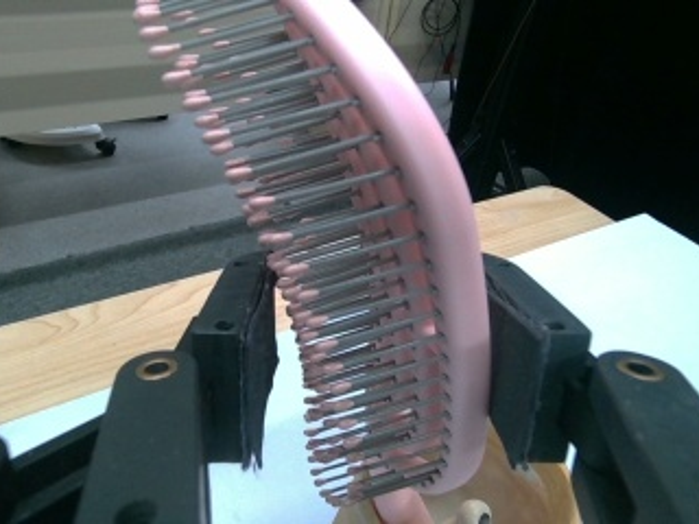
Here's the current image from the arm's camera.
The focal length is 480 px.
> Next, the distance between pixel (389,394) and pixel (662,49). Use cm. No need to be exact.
It comes to 129 centimeters.
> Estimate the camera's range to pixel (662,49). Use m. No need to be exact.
1.07 meters or so.
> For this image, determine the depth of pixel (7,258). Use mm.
I'd estimate 1201 millimeters.
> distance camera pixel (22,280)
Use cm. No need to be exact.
Close to 115 centimeters.
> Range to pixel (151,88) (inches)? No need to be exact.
Looks like 46 inches.
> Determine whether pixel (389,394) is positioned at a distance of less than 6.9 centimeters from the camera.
nope
